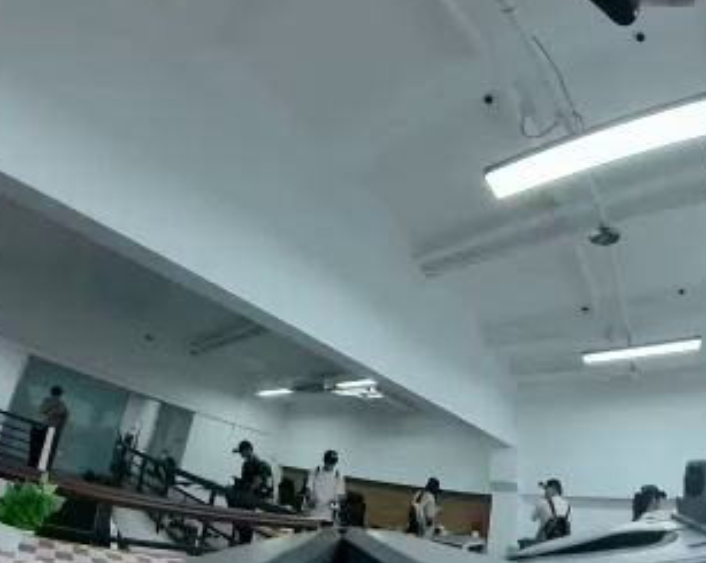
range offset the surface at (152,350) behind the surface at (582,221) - 2.9 m
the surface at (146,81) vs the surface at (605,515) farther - the surface at (605,515)
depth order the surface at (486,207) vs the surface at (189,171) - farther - the surface at (486,207)
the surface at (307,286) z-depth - 2.4 m
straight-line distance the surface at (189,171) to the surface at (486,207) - 2.4 m
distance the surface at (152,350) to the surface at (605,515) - 7.5 m
